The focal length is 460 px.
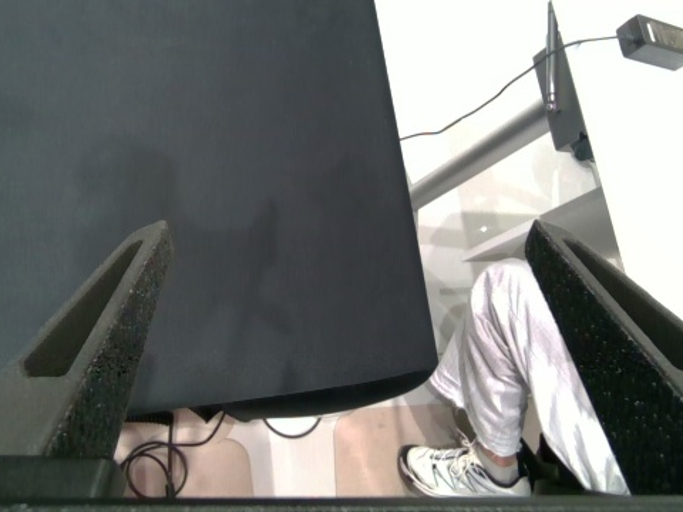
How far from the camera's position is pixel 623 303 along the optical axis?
100 millimetres

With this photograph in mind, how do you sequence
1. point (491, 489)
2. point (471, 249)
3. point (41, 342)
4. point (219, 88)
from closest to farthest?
point (41, 342)
point (219, 88)
point (491, 489)
point (471, 249)

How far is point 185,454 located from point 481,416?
23.25 inches

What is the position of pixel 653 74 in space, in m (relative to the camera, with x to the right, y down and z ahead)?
(0.440, -0.257, 0.686)

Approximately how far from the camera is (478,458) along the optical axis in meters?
0.975

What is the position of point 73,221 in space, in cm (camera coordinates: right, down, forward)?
(-18.2, -2.4, 29.9)

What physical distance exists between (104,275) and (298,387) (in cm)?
26.8

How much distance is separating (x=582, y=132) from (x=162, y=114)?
544 mm

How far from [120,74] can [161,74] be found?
3.1 centimetres

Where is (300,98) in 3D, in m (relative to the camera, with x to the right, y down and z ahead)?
(-0.036, -0.138, 0.403)

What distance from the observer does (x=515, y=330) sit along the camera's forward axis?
0.781m

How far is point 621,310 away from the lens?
3.68 inches

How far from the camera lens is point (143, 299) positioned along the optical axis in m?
0.099

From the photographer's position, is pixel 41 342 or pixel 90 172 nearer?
pixel 41 342

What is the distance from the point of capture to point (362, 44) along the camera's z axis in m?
0.448

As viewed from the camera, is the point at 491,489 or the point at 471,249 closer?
the point at 491,489

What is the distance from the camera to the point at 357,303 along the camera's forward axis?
38.1 centimetres

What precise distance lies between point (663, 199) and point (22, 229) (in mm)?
702

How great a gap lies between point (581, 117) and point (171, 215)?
55.2 cm

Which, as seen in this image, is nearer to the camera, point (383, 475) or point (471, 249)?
point (383, 475)

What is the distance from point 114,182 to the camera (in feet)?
1.040

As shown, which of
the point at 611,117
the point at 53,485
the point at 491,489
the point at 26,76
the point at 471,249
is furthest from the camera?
the point at 471,249

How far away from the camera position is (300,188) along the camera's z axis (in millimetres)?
382
